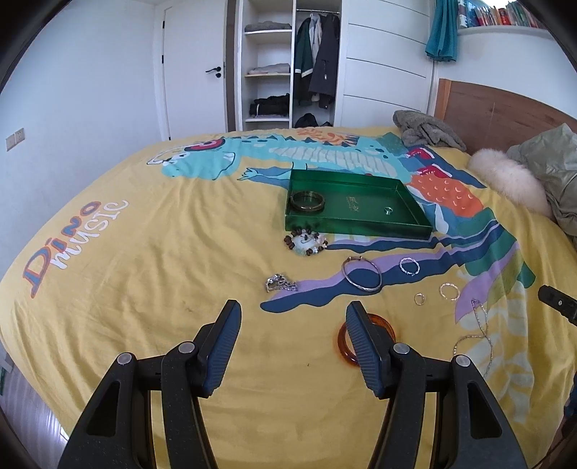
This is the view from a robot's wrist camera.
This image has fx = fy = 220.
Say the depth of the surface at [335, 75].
1214 millimetres.

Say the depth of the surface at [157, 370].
63 millimetres.

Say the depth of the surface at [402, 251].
374 millimetres.

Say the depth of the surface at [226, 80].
1533 millimetres.

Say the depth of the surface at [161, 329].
246 millimetres.

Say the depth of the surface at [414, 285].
319 millimetres.

